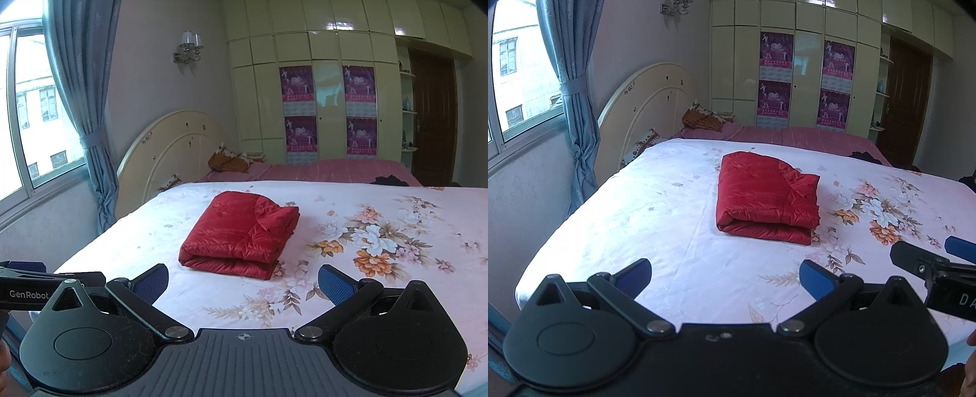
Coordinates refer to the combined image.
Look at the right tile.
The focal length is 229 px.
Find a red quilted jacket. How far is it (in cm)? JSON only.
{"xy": [766, 198], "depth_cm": 45.7}
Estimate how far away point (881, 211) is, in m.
0.503
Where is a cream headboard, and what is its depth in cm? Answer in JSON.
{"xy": [646, 113], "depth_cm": 140.3}
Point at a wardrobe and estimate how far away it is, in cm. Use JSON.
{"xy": [796, 67], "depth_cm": 226.8}
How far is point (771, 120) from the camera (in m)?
2.728
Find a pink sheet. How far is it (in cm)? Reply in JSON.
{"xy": [808, 137], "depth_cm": 193.5}
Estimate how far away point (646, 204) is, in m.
0.568
